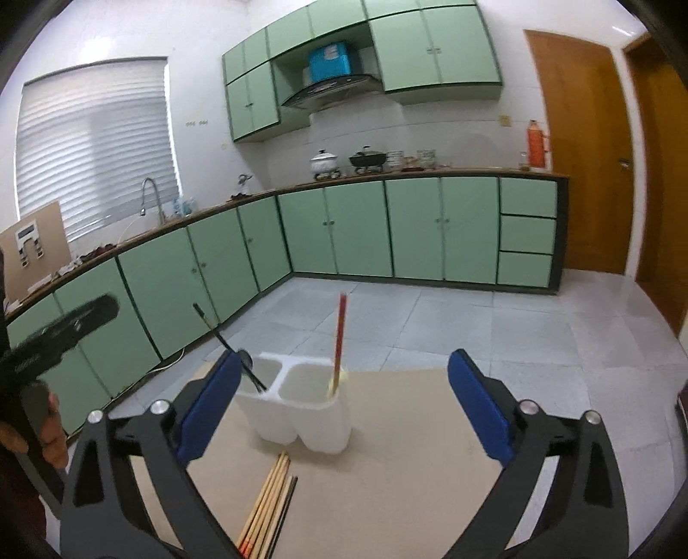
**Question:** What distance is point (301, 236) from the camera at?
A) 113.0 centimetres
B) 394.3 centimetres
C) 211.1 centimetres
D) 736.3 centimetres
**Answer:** C)

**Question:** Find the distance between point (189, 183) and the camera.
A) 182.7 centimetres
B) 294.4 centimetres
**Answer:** A)

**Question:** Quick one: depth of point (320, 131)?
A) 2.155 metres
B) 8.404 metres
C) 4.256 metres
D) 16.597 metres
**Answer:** A)

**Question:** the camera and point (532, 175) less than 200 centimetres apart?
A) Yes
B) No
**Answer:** A)

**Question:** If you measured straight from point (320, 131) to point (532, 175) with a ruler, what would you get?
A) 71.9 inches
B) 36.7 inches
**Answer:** A)

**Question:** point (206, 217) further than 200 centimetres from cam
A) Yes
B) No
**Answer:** B)

